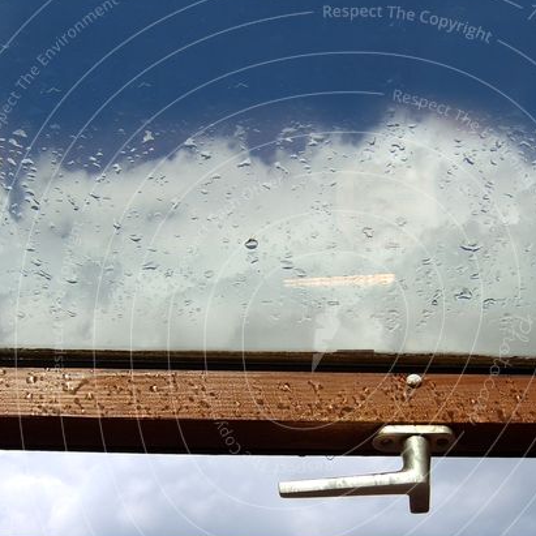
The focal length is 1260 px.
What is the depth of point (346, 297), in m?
0.863
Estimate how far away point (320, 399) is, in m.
0.829
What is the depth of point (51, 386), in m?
0.824
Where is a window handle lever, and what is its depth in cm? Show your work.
Pixel: (386, 480)
Edges: (283, 497), (453, 440)
Size in the image = √((453 - 283)² + (497 - 440)²) = 179 px
Physical size ≈ 11.4 cm
Distance = focal length × physical size / size in the image = 1260 × 11.4 / 179 = 80.2 cm
